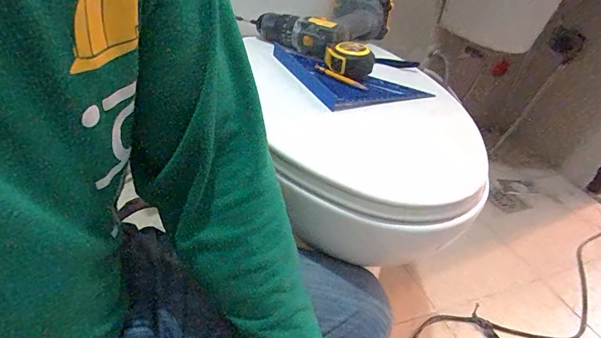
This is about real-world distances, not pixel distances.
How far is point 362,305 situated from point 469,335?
413mm

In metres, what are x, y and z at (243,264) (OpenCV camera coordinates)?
(-0.047, 0.078, 0.314)

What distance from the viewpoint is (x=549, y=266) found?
0.87 meters

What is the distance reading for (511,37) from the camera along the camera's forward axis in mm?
1018

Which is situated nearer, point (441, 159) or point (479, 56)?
point (441, 159)

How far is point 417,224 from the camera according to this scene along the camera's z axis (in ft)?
1.27

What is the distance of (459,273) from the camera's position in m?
0.83

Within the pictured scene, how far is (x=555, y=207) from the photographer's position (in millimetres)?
1058

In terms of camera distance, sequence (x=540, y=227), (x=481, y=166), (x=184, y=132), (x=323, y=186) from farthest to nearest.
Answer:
(x=540, y=227) > (x=481, y=166) > (x=323, y=186) > (x=184, y=132)

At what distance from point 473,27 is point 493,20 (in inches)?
1.95

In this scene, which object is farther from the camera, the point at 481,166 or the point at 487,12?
the point at 487,12

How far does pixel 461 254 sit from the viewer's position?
2.853ft

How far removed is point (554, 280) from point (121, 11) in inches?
37.74

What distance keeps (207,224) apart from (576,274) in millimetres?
911

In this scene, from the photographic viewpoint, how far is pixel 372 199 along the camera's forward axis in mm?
376

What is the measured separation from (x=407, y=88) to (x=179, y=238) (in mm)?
387

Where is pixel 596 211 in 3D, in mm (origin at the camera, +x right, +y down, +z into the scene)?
(788, 112, 1022)

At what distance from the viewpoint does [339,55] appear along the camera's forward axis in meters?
0.54

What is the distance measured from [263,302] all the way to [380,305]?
184mm

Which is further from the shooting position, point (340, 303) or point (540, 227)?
point (540, 227)

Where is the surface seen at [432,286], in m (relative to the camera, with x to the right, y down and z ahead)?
(0.272, 0.244, 0.794)

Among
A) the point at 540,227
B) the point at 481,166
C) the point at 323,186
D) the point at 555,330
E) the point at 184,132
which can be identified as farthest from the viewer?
the point at 540,227

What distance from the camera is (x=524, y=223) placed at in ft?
3.38
